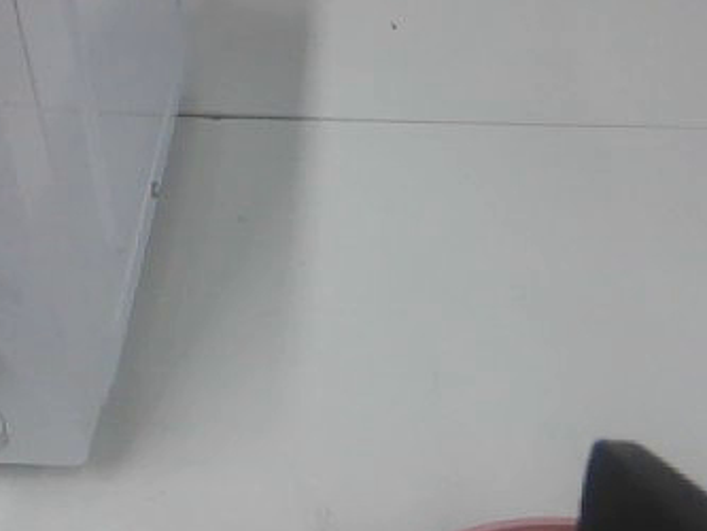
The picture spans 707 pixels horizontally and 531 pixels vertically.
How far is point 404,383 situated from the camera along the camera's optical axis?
46.4cm

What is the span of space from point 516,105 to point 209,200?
187 millimetres

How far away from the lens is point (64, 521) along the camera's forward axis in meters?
0.41

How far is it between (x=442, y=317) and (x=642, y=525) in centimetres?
38.5

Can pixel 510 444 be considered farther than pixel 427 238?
No

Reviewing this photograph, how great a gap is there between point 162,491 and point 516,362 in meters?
0.16

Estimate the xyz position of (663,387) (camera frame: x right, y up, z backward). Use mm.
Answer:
(131, -52, -468)

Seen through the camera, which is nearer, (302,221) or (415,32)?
(302,221)

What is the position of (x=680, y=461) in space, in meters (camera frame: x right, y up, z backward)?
(0.130, -0.078, -0.442)

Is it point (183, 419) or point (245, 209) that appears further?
point (245, 209)

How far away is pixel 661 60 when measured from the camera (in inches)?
25.26

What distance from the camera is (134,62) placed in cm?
45.8

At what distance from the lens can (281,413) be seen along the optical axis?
45.1cm

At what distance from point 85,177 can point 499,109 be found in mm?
292

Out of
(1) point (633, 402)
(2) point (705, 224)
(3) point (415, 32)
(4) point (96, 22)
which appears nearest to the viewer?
(4) point (96, 22)

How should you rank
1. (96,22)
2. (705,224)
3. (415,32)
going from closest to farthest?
(96,22) < (705,224) < (415,32)

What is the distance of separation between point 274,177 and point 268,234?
1.73 inches

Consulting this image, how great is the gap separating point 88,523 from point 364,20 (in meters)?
0.38

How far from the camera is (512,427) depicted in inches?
17.72

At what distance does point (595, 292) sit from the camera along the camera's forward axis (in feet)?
1.67

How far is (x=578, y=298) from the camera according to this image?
0.50m

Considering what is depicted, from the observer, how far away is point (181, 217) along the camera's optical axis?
53.6 centimetres

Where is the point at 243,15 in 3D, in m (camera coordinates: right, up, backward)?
(-0.070, 0.159, -0.668)
